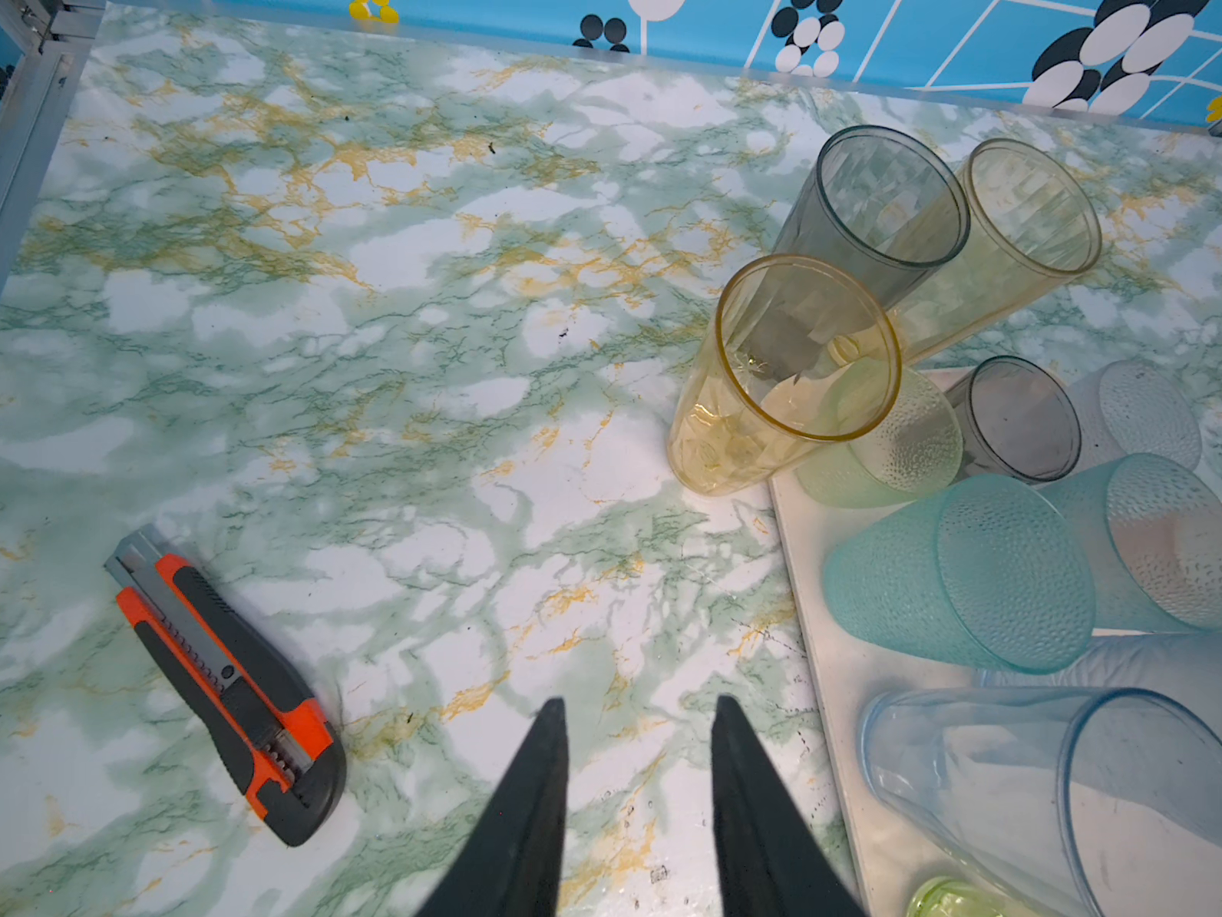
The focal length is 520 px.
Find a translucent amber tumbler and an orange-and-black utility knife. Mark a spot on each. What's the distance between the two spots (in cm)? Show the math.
Translucent amber tumbler: pixel (741, 436), depth ≈ 22.3 cm
Orange-and-black utility knife: pixel (255, 705), depth ≈ 24.0 cm
Offset in the image plane ≈ 25.2 cm
Depth offset = 24.0 − 22.3 = 1.7 cm
Straight-line distance = √(offset in the image plane² + depth offset²) = √(25.2² + 1.7²) = 25.3 cm
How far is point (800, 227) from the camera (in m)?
0.266
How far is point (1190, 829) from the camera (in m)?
0.190
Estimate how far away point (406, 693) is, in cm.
26.8
